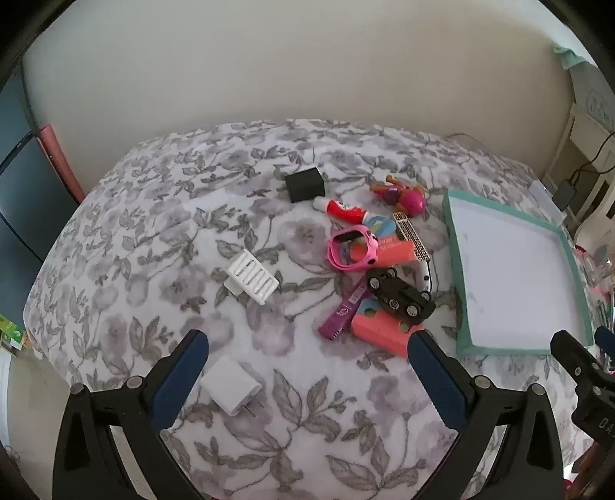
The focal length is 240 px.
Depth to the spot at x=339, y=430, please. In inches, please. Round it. ~7 in
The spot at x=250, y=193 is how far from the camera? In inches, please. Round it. ~14 in
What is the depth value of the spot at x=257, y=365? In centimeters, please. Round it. ~21 cm
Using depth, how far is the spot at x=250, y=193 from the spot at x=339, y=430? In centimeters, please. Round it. ~34 cm
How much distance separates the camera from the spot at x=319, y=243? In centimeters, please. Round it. ~29 cm
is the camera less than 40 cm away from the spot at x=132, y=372 yes
